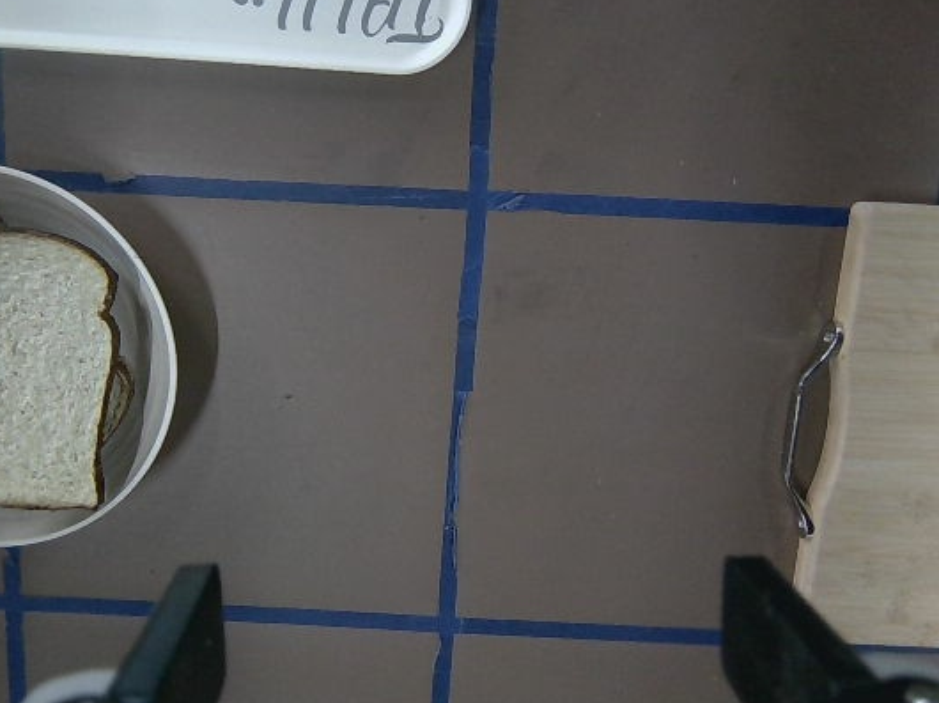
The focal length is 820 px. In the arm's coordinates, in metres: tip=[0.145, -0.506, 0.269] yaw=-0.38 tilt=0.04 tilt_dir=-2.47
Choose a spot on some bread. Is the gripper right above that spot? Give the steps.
Bread: at (2, 349)
Spot straight below the gripper: (441, 328)
Error right in the image ≈ -0.212 m
Error up in the image ≈ -0.002 m
Image right, in the arm's axes = (cos(yaw), sin(yaw)) = (cos(-0.38), sin(-0.38)) = (0.929, -0.371)
Image up, in the arm's axes = (-sin(yaw), cos(yaw)) = (0.371, 0.929)
Move = error right · image right + error up · image up = -0.212 · (0.929, -0.371) + (-0.002) · (0.371, 0.929) = (-0.198, 0.077) m
New position = tip + move = (0.145, -0.506) + (-0.198, 0.077) = (-0.053, -0.429) m
Distance to move = √((-0.198)² + 0.077²) = 0.212 m
Lined up (within 0.02 m)? 0.212 ≥ 0.02, so no
